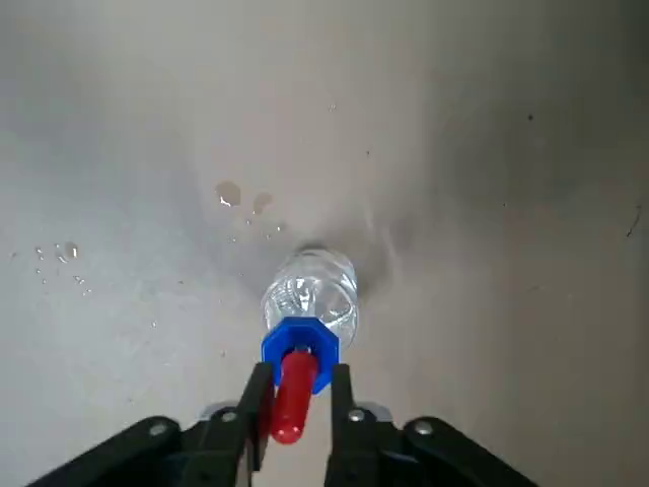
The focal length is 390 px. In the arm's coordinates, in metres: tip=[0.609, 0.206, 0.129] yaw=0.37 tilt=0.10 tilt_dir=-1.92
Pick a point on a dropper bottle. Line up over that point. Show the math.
Dropper bottle: at (308, 294)
Where the gripper would land: (304, 382)
Gap right in the image ≈ -0.004 m
Gap up in the image ≈ 0.019 m
Image right, in the arm's axes = (cos(yaw), sin(yaw)) = (cos(0.37), sin(0.37)) = (0.932, 0.362)
Image up, in the arm's axes = (-sin(yaw), cos(yaw)) = (-0.362, 0.932)
Move = gap right × image right + gap up × image up = -0.004 × (0.932, 0.362) + 0.019 × (-0.362, 0.932) = (-0.011, 0.016) m
Goal = tip + move = (0.609, 0.206) + (-0.011, 0.016) = (0.598, 0.222) m
Length of the move = √((-0.011)² + 0.016²) = 0.019 m
Lined up to begin with (within 0.02 m)? 0.019 < 0.02, so yes
